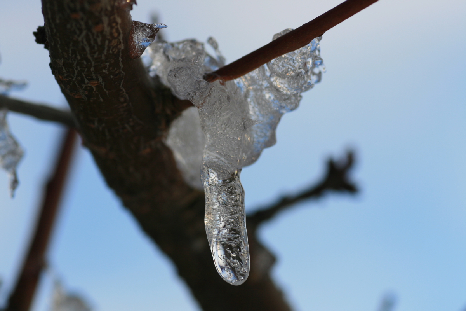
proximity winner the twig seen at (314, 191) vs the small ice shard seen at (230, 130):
small ice shard
